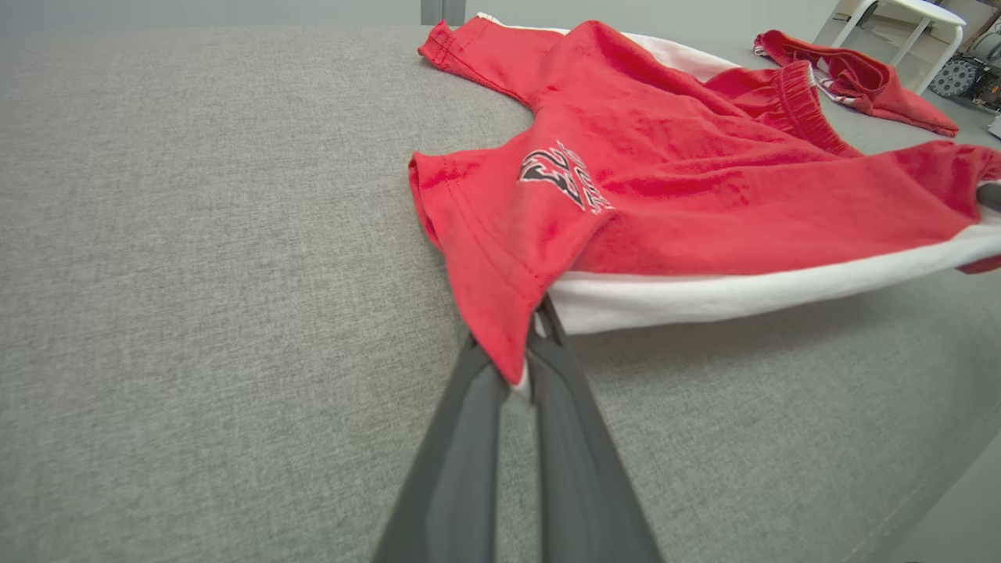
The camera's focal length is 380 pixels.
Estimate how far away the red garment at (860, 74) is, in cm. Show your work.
True size: about 5.2 cm
Opposite edges: (847, 105), (868, 57)
Size in pixels = sqrt((868 - 847)^2 + (105 - 57)^2) = 52 px
Depth = focal length * true size / size in pixels = 380 * 5.2 / 52 = 38.0 cm
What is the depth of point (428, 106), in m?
0.234
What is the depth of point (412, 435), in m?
0.123
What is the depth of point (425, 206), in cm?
16.4
